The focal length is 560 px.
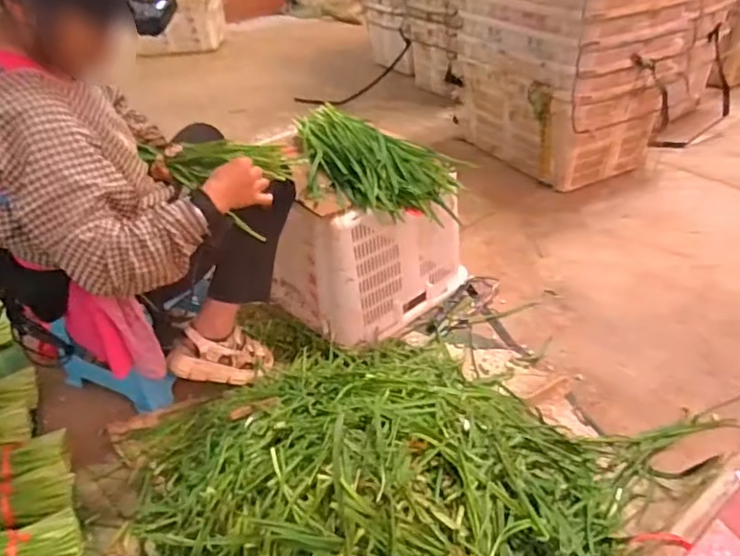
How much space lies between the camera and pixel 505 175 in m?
2.261

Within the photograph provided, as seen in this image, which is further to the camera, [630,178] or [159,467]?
[630,178]

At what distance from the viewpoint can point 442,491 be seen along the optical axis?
34.29 inches

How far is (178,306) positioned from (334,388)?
1.463 ft

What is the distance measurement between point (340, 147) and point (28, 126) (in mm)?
711

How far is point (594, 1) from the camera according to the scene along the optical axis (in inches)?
62.18

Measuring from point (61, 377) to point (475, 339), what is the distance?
1.041 m

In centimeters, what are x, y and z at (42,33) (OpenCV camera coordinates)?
(-50.1, -37.5, 85.8)

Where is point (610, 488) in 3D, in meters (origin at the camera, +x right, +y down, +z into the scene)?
(0.452, 0.396, 1.057)

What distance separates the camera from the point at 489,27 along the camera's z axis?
2025 millimetres

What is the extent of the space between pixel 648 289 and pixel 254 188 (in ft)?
3.721

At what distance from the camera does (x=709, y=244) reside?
1.668 meters

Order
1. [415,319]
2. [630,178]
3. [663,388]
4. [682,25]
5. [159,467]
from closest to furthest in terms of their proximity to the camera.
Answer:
[159,467]
[663,388]
[415,319]
[682,25]
[630,178]

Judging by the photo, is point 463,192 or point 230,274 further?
point 463,192

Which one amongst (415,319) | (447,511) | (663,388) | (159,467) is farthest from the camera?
(415,319)

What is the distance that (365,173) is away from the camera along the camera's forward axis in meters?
1.261

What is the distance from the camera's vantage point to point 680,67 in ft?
6.334

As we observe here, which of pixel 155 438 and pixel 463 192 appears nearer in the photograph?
pixel 155 438

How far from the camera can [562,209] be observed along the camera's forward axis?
78.92 inches

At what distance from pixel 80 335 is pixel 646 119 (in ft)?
6.119

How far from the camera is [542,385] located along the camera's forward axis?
4.049 feet

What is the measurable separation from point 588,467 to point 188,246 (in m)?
0.862

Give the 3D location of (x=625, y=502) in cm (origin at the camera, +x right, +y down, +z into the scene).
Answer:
(46.6, 41.0, 102.3)
